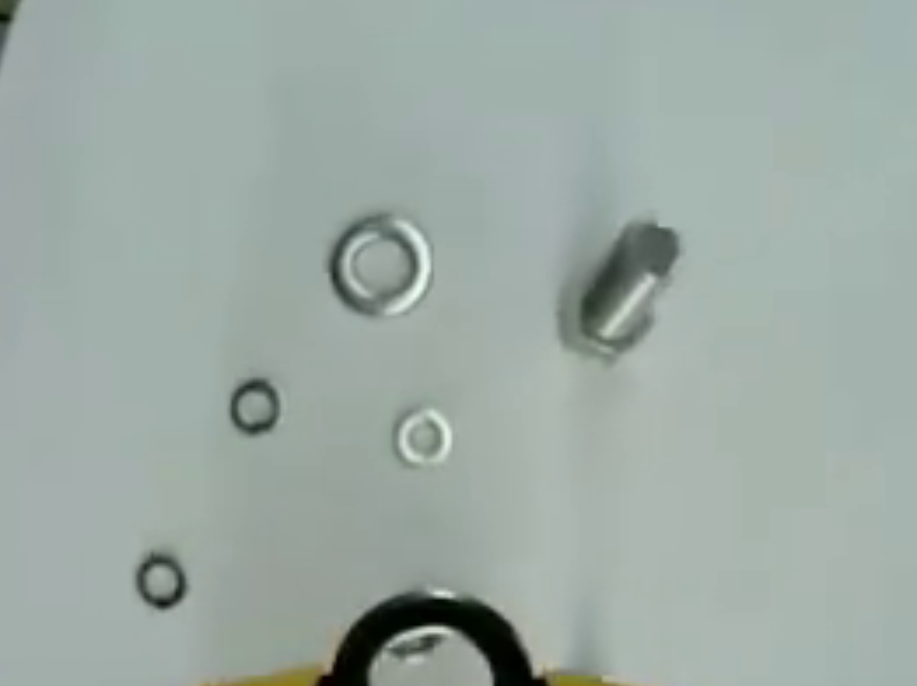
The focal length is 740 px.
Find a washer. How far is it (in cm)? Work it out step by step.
Position in the image: (397, 295)
Edge pixels: (334, 266), (432, 266)
Size in pixels = 432 - 334 = 98 px
Real size ≈ 3.5 cm
Depth = focal length · real size / size in pixels = 740 · 3.5 / 98 = 26.4 cm
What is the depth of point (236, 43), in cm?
28.6
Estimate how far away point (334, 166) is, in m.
0.270
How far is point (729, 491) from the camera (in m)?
0.237
